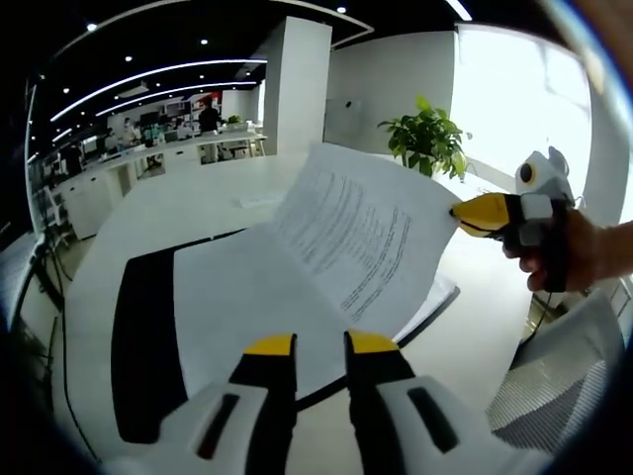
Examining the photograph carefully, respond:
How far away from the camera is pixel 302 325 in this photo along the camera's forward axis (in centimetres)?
21.2

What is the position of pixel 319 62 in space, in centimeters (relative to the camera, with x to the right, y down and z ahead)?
(0.7, -246.5, 218.1)

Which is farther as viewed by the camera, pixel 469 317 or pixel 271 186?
pixel 271 186

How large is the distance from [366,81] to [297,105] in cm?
121.3

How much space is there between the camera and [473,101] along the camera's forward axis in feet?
4.777

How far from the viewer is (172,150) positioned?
1.645 m

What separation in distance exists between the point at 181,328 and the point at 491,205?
1.074 ft

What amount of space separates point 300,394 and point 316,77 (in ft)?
10.586

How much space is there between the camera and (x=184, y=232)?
36.5cm

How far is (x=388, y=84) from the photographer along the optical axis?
2272mm

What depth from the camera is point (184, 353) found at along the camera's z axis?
16.3cm

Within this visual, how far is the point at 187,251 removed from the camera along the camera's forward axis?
12.18 inches

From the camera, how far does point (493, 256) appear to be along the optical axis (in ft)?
1.177

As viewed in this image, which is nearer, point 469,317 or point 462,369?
point 462,369

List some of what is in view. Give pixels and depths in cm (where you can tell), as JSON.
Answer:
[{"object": "page", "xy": [356, 238]}, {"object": "plant", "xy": [430, 143], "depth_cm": 66.0}]

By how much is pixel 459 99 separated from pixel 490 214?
2.605 m

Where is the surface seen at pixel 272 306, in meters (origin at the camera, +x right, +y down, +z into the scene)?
(-0.055, 0.081, 0.232)

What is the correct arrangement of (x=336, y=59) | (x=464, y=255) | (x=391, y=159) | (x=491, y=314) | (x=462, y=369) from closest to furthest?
(x=462, y=369) < (x=491, y=314) < (x=464, y=255) < (x=391, y=159) < (x=336, y=59)
